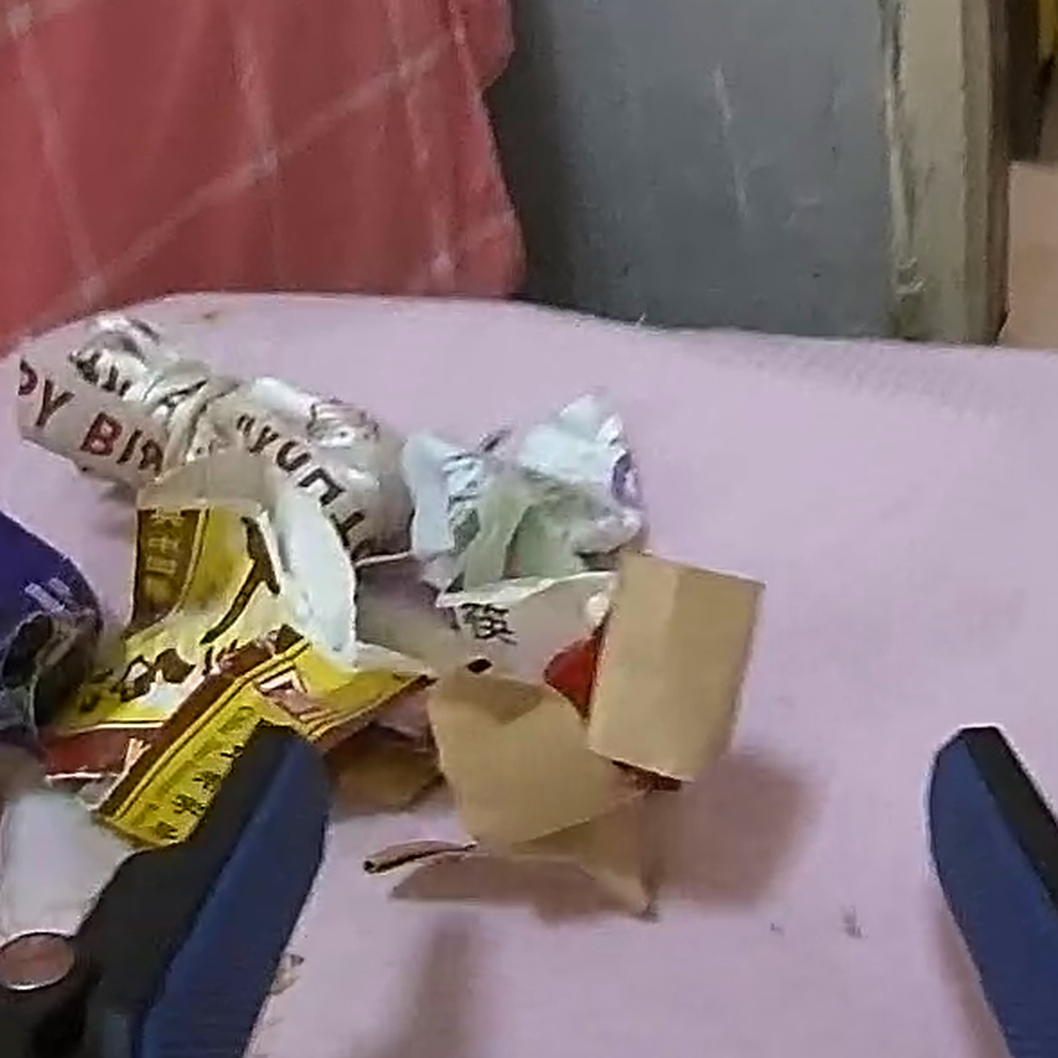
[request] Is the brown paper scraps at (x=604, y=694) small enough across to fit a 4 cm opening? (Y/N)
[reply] Y.
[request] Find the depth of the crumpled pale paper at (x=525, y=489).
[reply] The crumpled pale paper at (x=525, y=489) lies at roughly 0.196 m from the camera.
